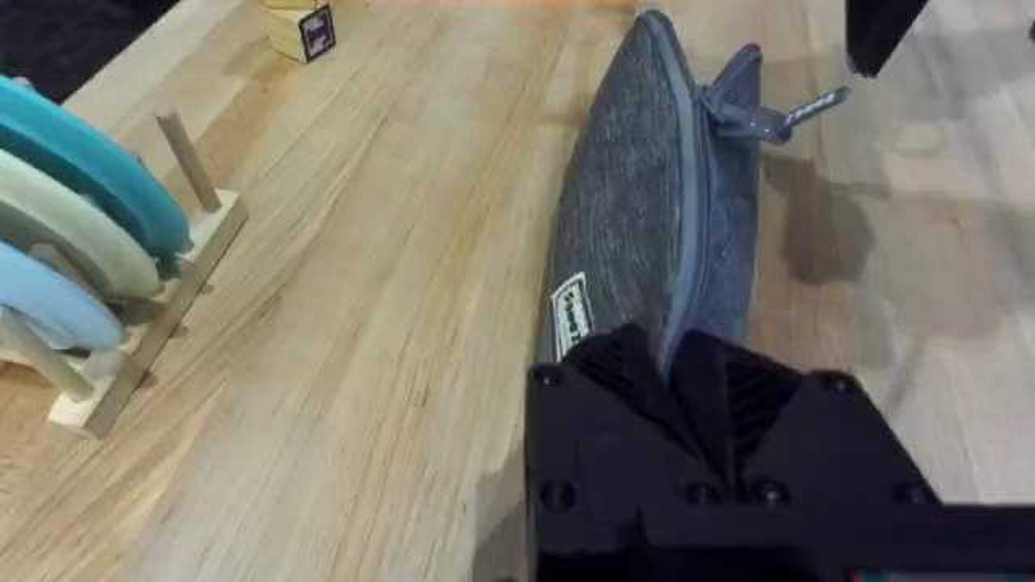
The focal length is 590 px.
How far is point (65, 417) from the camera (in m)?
0.221
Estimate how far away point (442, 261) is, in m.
0.299
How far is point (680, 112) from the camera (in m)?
0.227
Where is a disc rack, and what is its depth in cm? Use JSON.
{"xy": [206, 259], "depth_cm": 27.7}
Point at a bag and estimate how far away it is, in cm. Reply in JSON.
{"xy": [663, 210], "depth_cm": 22.1}
